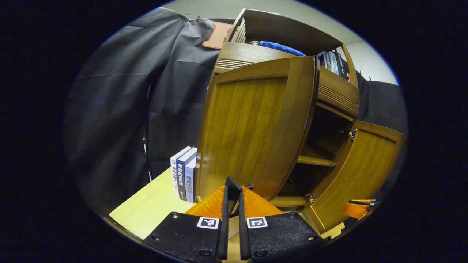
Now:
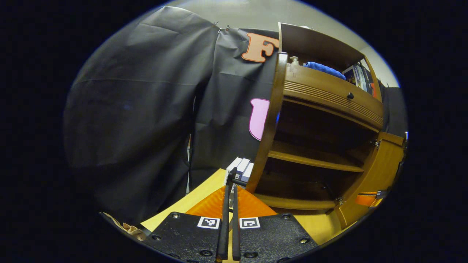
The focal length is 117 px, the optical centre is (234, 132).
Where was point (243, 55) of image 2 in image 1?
[204, 43]
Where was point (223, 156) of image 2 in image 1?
[179, 146]
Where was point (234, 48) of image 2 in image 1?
[196, 37]
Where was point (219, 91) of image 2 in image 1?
[174, 79]
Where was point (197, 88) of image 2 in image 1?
[150, 77]
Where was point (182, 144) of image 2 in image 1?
[138, 135]
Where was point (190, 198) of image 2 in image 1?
[144, 190]
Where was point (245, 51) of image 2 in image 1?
[207, 39]
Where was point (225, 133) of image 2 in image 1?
[178, 122]
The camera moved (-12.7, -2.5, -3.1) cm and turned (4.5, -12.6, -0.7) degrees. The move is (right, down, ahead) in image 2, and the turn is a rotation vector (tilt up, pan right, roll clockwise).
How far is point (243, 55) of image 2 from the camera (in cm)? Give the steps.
In image 1: (204, 43)
Lens distortion: too large to triangulate
Depth ≈ 66.2 cm
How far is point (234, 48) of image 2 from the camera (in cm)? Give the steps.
In image 1: (196, 37)
Lens distortion: too large to triangulate
Depth ≈ 64.5 cm
